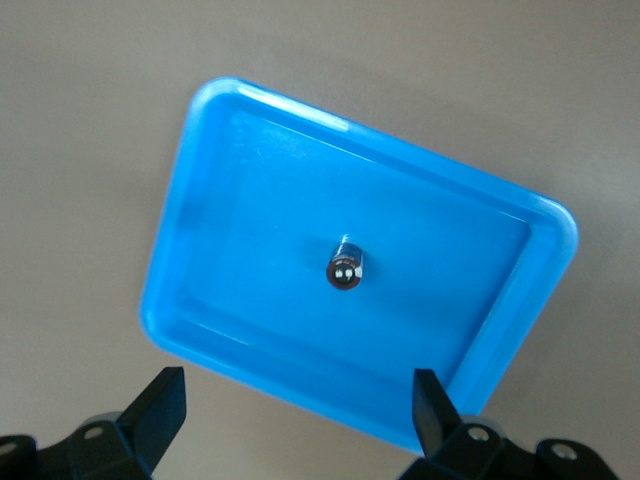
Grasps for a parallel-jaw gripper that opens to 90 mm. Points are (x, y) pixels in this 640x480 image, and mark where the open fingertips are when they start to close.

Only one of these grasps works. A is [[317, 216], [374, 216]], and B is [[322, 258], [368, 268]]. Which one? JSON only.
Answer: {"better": "B", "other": "misses"}

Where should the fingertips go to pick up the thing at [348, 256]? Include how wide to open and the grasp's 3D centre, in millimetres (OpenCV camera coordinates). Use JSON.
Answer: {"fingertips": [[318, 256], [373, 268]], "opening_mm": 50, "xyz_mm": [20, 16, 346]}

